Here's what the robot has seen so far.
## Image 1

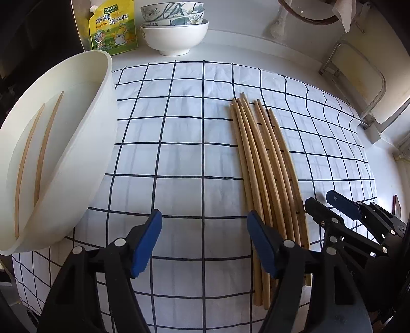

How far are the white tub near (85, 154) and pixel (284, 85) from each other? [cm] 29.1 cm
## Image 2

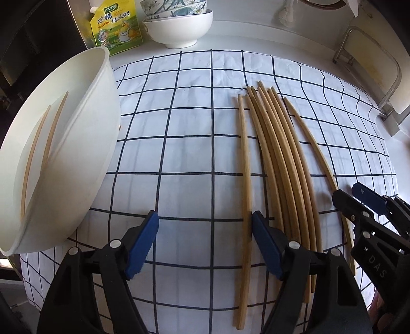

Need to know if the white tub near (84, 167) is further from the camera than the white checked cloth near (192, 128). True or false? false
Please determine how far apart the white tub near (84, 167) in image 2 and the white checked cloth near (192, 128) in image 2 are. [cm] 10.7 cm
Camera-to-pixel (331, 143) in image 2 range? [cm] 14.8 cm
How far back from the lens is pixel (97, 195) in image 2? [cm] 13.1 cm
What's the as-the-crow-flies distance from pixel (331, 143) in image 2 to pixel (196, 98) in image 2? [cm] 17.9 cm
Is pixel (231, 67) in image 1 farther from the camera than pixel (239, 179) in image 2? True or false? true
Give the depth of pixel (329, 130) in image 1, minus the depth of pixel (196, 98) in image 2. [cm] 3.9 cm
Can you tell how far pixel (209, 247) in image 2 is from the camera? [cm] 11.3 cm
